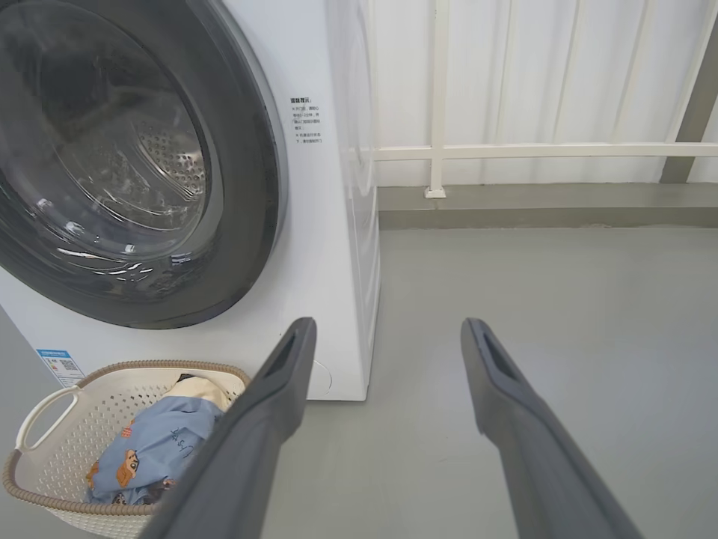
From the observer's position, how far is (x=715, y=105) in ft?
3.241

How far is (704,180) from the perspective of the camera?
1145 millimetres

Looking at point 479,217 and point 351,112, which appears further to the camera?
point 479,217

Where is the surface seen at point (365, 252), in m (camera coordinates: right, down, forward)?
(0.009, -0.027, 0.576)

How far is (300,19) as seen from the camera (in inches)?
13.38

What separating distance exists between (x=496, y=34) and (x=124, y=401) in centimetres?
121.4

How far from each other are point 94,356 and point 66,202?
26.7cm

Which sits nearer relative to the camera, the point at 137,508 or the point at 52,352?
the point at 137,508

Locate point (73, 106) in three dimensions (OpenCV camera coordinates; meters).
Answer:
(-0.342, -0.195, 0.448)

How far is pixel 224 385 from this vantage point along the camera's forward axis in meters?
0.565

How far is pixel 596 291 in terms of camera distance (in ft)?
2.743

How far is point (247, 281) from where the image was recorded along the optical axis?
0.451 m

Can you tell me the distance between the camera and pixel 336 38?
362mm

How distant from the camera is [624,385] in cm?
60.7

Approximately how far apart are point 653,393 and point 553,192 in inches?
30.31

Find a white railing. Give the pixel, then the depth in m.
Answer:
(572, 151), 1.085 m

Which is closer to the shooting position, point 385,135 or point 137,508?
point 137,508

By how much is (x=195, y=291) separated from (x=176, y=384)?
179 millimetres
